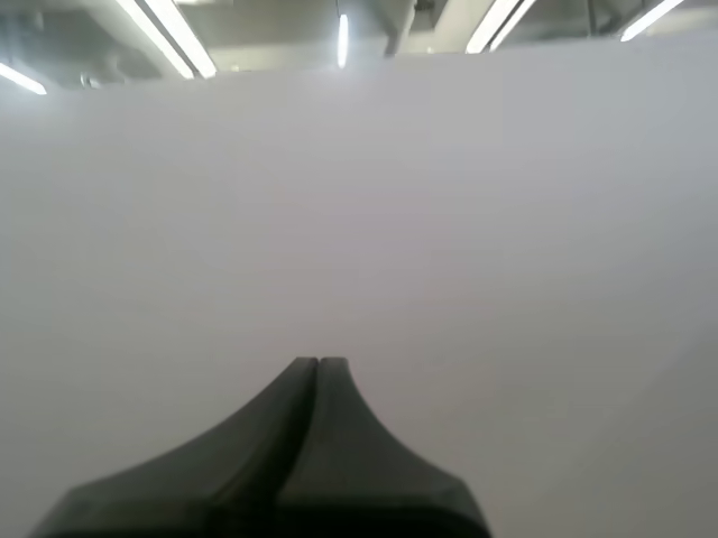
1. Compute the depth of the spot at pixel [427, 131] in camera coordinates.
47.1 cm
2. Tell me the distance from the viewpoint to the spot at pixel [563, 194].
48.6 cm
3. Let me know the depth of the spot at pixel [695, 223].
50.0 cm
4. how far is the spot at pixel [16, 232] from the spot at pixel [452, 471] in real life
55.7 cm
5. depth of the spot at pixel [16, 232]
46.3 cm
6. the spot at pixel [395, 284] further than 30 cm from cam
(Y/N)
Y
